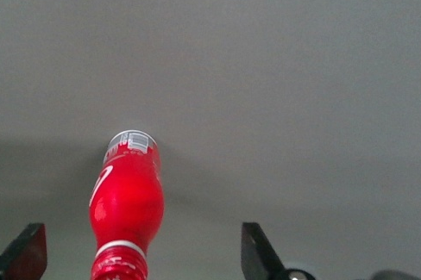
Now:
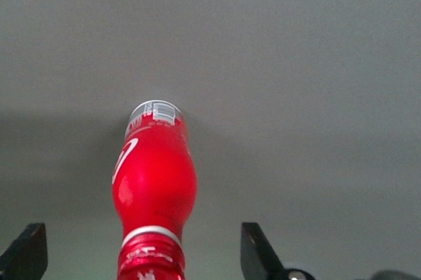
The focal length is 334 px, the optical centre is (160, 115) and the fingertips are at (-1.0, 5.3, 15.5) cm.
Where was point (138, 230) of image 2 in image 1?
[109, 244]
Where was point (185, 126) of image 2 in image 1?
[158, 153]
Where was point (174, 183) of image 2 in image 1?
[143, 204]
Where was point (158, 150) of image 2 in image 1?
[130, 175]
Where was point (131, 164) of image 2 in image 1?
[106, 188]
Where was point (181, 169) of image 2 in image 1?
[150, 192]
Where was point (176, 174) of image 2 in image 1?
[145, 196]
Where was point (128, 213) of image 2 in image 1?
[101, 229]
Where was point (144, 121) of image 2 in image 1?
[120, 149]
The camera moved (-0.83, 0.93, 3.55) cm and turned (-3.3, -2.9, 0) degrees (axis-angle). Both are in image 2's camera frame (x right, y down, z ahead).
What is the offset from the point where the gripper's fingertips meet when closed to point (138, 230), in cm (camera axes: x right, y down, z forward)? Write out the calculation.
In image 1: (109, 244)
Lens distortion: small
Without the rotation = (109, 244) rotated by (3.3, 2.9, 0) degrees = (127, 222)
Parallax in x = 127 - 138 = -11 px
Pixels from centre = 127 - 160 = -33 px
Depth = (focal length * move right - pixels from centre * move ahead) / parallax = (334 * (-0.83) - (-33) * 3.55) / (-11) = (-277.22 - (-117.15)) / (-11) = -160.07 / (-11) = 14.6 cm
Right of the camera = (x - centre x) * depth / focal length = (138 - 160) * 14.6 / 334 = -1.0 cm
Down from the camera = (y - centre y) * depth / focal length = (230 - 115) * 14.6 / 334 = 5.0 cm
From the fingertips = (right, down, depth) - fingertips = (-1.0, 5.0, 14.6) - (-1.0, 5.3, 15.5) = (0.0, -0.3, -0.9) cm
Is that point where the fingertips would close? yes
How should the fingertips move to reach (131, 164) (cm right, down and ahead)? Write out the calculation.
In image 1: (106, 188)
Lens distortion: small
Without the rotation = (106, 188) rotated by (3.3, 2.9, 0) degrees = (124, 168)
Parallax in x = 124 - 131 = -7 px, too small to triangulate
Depth by eye ~ 17.9 cm
Right of the camera = (x - centre x) * depth / focal length = (131 - 160) * 17.9 / 334 = -1.6 cm
Down from the camera = (y - centre y) * depth / focal length = (164 - 115) * 17.9 / 334 = 2.6 cm
From the fingertips = (right, down, depth) - fingertips = (-1.6, 2.6, 17.9) - (-1.0, 5.3, 15.5) = (-0.6, -2.7, 2.4) cm
Is that point where the fingertips would close? no
